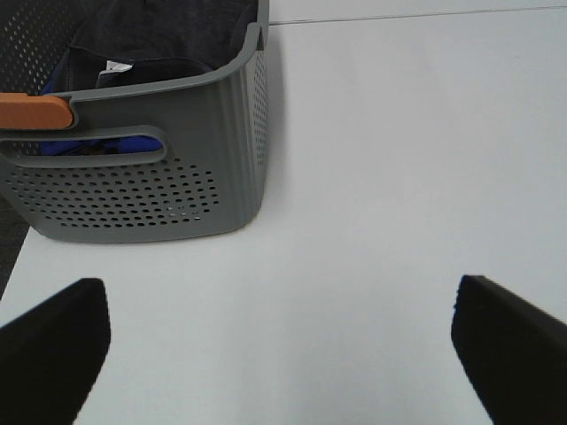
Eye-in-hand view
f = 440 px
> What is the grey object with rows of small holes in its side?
A laundry basket
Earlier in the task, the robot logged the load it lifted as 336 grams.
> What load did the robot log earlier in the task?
336 grams
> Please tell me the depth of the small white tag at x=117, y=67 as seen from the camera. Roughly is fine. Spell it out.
Seventeen inches.
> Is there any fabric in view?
Yes, there is.
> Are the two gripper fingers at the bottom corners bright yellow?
No, the gripper fingers at the bottom corners are black.
